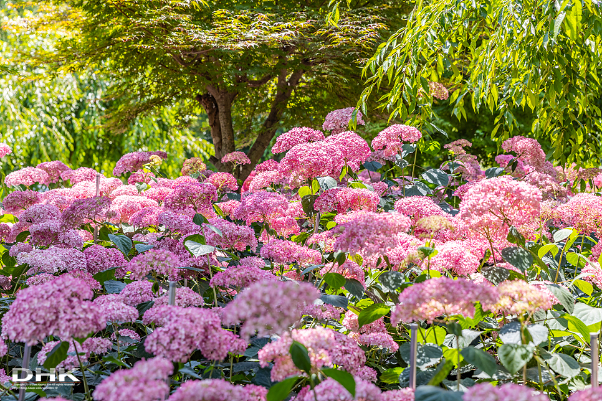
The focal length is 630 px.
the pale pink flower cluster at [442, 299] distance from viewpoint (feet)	4.3
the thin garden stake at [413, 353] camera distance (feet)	4.3
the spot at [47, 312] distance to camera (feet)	4.0
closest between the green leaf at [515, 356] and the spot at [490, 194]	green leaf at [515, 356]
